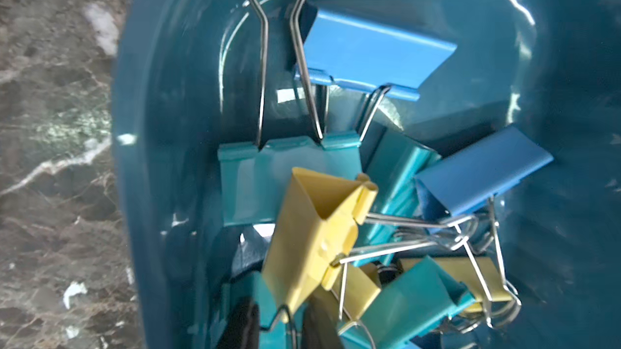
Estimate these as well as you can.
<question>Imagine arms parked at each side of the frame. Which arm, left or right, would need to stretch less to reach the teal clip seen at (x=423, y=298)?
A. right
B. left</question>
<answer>A</answer>
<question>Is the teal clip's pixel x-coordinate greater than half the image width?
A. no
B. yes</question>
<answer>B</answer>
